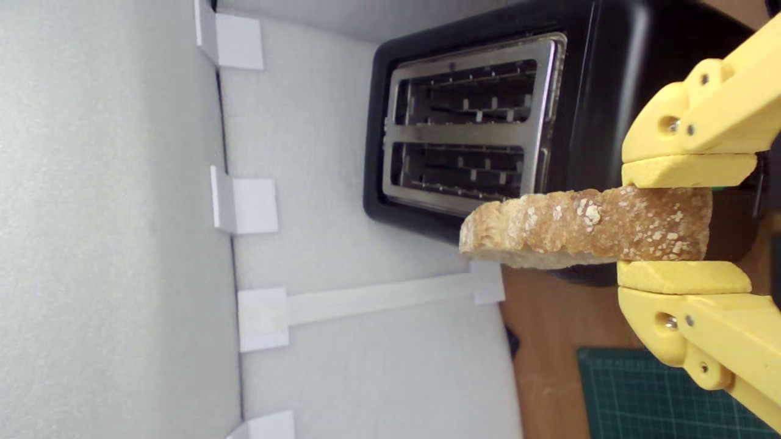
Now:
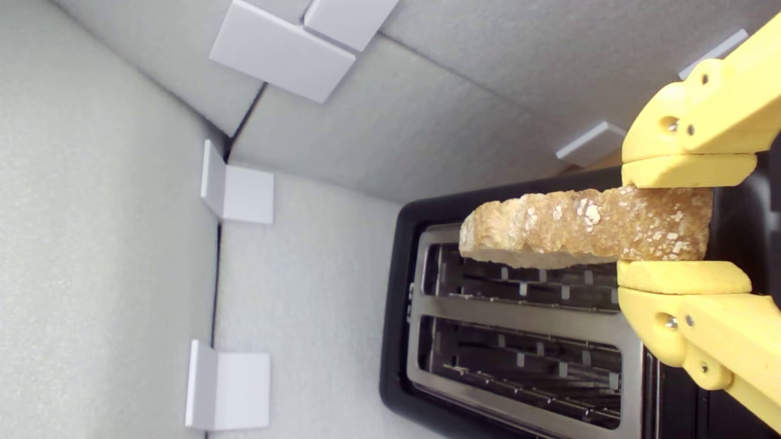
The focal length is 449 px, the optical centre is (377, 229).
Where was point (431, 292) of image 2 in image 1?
[401, 123]
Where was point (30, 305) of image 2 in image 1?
[90, 134]
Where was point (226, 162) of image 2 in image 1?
[214, 10]
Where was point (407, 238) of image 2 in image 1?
[382, 77]
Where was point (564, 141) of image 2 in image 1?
out of view
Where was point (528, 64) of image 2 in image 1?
out of view
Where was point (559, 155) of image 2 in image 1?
out of view
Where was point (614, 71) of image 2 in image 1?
out of view
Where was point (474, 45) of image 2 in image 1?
out of view
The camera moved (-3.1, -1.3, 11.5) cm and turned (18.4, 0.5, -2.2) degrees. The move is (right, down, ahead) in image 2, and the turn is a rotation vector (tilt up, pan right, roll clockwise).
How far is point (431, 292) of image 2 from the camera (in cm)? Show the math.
Same point in image 1: (401, 123)
Lens distortion: small
Without the rotation = (401, 123) rotated by (-18.4, -0.5, 2.2) degrees = (398, 270)
Disparity in x = 398 - 431 = -33 px
Pixels from centre = 398 - 377 = 21 px
Depth = (focal length * move right - pixels from centre * move ahead) / disparity = (449 * (-3.1) - 21 * 11.5) / (-33) = (-1391.9 - 241.5) / (-33) = -1633.4 / (-33) = 49.5 cm
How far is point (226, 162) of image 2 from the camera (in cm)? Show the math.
Same point in image 1: (214, 10)
Lens distortion: small
Without the rotation = (214, 10) rotated by (-18.4, -0.5, 2.2) degrees = (230, 163)
Disparity in x = 230 - 226 = 4 px, too small to triangulate
Depth: about 61.5 cm
